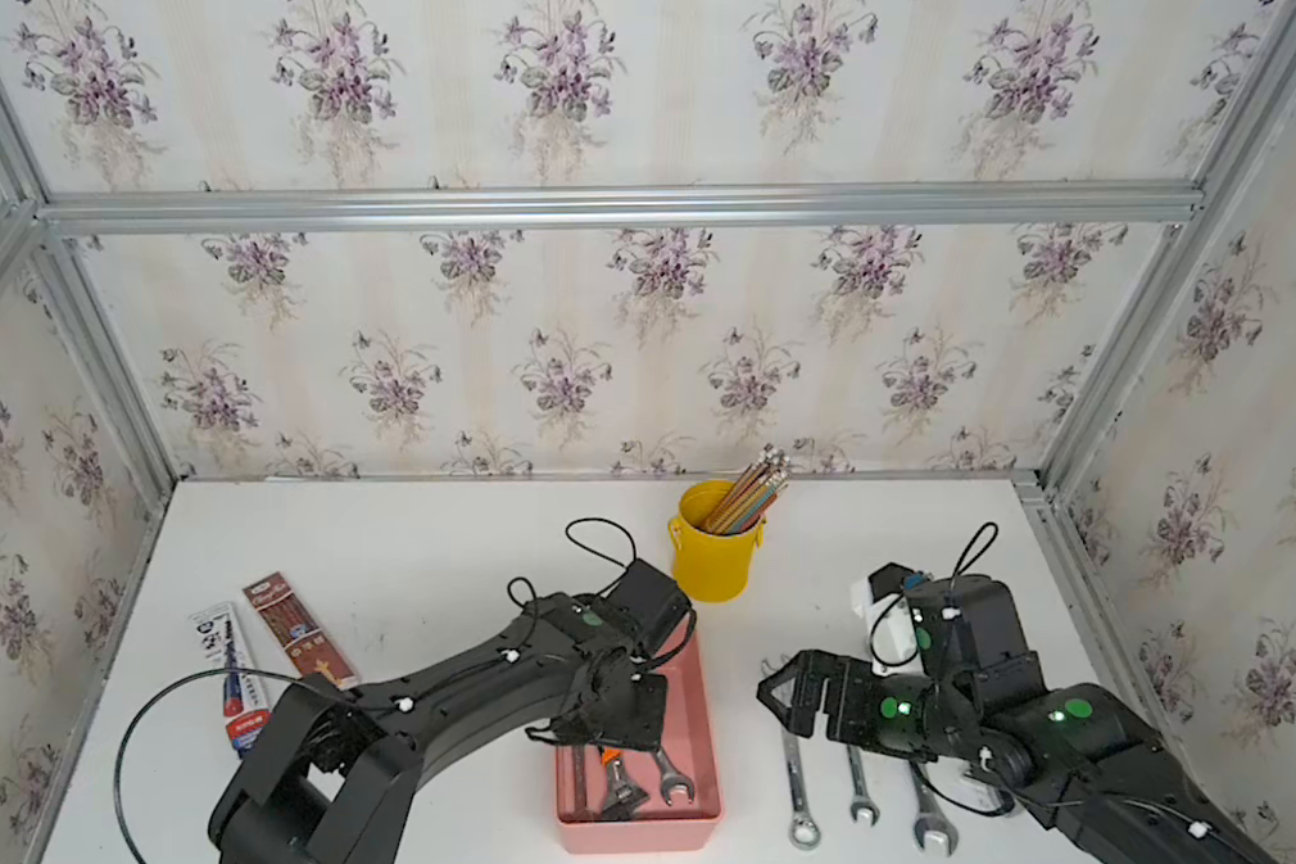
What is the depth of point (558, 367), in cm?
115.8
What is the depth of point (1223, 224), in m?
0.968
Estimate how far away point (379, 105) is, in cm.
91.1
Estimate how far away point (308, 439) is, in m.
1.215
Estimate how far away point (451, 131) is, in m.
0.935
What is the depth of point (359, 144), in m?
0.938
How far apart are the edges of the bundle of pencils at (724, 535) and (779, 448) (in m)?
0.113
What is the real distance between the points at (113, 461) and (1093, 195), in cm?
115.8
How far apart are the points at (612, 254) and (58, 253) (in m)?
0.582
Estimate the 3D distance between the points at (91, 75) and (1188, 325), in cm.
115.3
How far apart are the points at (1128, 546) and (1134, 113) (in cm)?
49.0
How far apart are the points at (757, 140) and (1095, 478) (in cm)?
63.4
